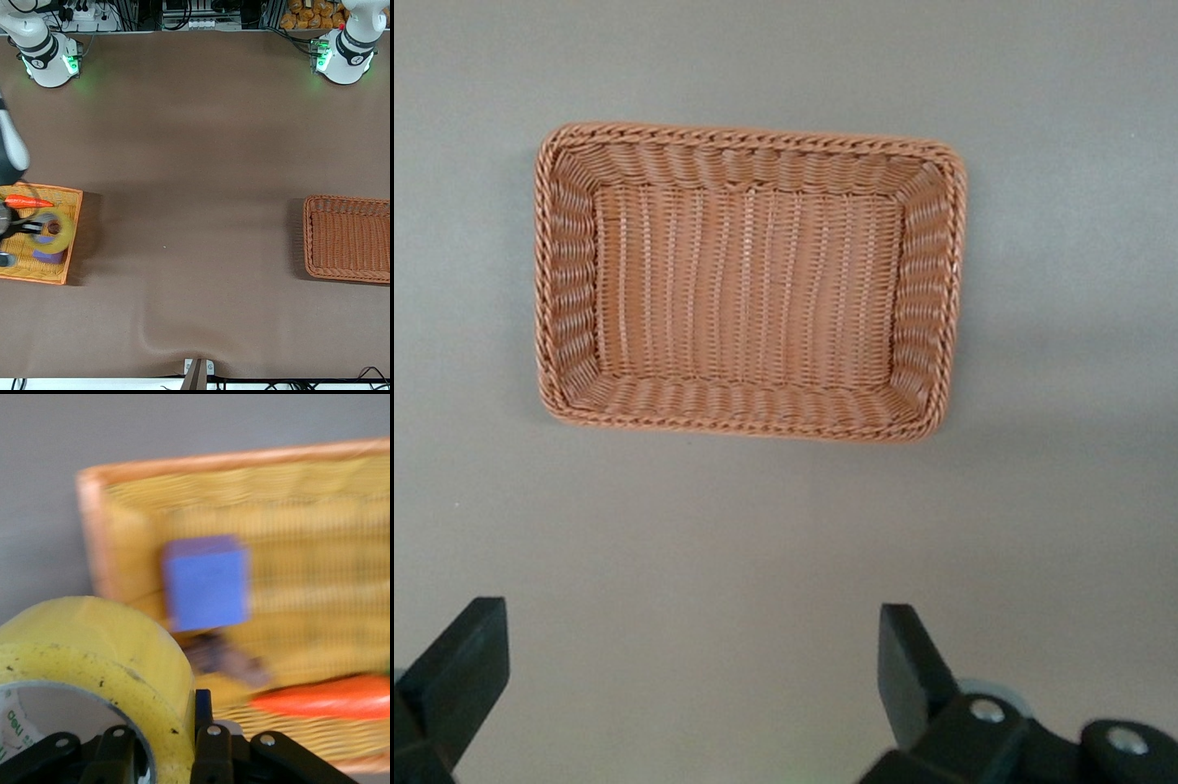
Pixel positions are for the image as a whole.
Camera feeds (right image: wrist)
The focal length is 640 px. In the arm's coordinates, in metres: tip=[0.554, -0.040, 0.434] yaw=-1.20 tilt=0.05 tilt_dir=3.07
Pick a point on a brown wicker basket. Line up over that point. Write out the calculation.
Brown wicker basket: at (749, 147)
Where the gripper would land: (733, 406)
Error right in the image ≈ 0.019 m
Error up in the image ≈ 0.214 m
Image right, in the arm's axes = (cos(yaw), sin(yaw)) = (cos(-1.20), sin(-1.20)) = (0.362, -0.932)
Image up, in the arm's axes = (-sin(yaw), cos(yaw)) = (0.932, 0.362)
Move = error right × image right + error up × image up = 0.019 × (0.362, -0.932) + 0.214 × (0.932, 0.362) = (0.206, 0.060) m
Target = tip + move = (0.554, -0.040) + (0.206, 0.060) = (0.760, 0.020) m
Distance to move = √(0.206² + 0.060²) = 0.215 m
Lined up before the move (within 0.02 m)? 0.215 ≥ 0.02, so no
